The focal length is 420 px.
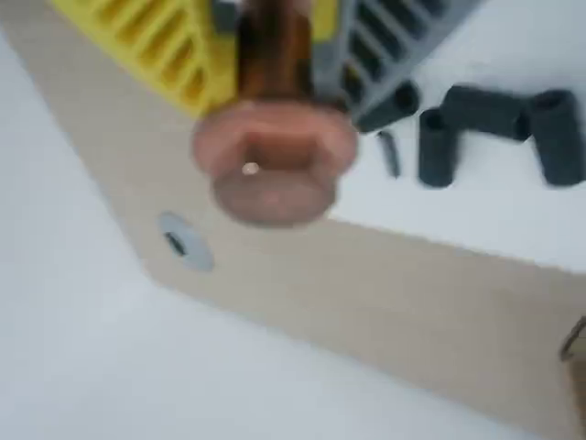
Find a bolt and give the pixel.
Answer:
[276, 166]

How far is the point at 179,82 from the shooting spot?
0.090 m

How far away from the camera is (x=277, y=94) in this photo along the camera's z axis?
0.265 feet

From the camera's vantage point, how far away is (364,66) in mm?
86

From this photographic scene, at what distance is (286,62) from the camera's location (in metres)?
0.082

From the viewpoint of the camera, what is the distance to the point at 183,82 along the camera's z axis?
90mm

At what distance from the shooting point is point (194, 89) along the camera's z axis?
0.093 metres

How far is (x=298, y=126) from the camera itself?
79 mm
